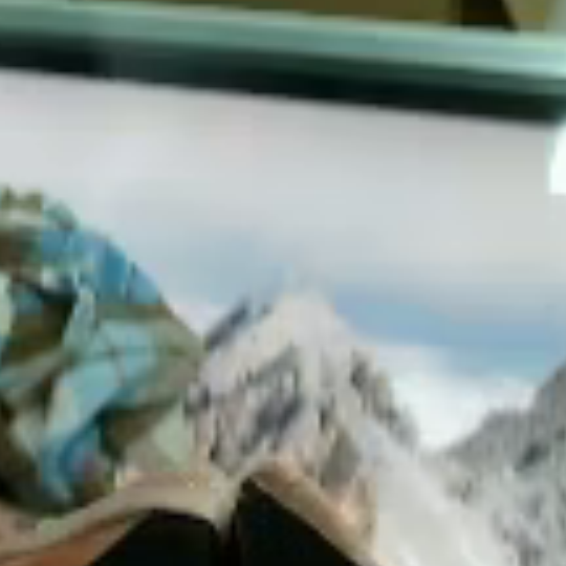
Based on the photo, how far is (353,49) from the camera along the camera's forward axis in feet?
3.847

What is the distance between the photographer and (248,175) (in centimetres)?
108.6

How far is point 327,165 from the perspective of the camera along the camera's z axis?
3.572ft

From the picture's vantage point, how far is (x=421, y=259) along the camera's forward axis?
990 millimetres

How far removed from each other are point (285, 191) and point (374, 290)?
0.151 m

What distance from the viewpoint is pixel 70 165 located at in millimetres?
1119

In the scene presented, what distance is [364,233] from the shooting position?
1018 mm

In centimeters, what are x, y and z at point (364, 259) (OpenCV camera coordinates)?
(6.6, -1.9, 99.5)

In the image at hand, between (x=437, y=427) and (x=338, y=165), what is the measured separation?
0.314m

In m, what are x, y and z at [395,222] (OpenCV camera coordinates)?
(0.094, -0.050, 1.024)

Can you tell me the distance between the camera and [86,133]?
45.39 inches

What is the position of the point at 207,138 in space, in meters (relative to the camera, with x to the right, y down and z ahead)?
(-0.071, -0.134, 1.131)

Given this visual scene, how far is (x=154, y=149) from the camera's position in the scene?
1.125 metres

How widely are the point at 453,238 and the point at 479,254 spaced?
0.029 meters

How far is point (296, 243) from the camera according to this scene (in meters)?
1.014
